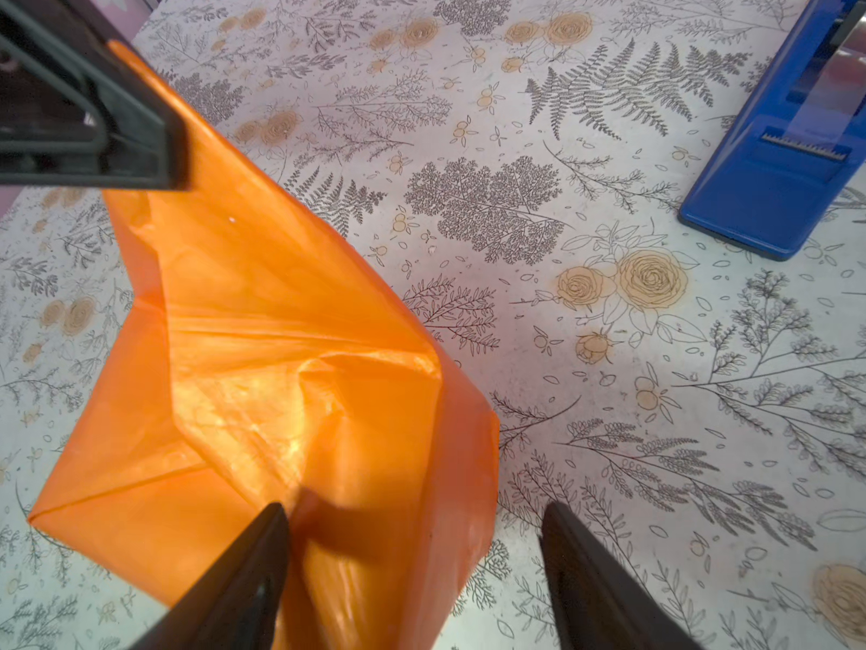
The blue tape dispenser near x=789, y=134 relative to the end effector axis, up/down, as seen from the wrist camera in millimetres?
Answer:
82 millimeters up
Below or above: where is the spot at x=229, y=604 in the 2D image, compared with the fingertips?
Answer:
Below
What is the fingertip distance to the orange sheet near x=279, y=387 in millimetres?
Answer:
49 millimeters
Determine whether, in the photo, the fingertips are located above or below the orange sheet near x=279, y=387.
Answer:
Below
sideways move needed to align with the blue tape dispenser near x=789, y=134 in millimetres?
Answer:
177 millimeters to the right
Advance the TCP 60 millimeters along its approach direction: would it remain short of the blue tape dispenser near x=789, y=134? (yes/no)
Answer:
Yes
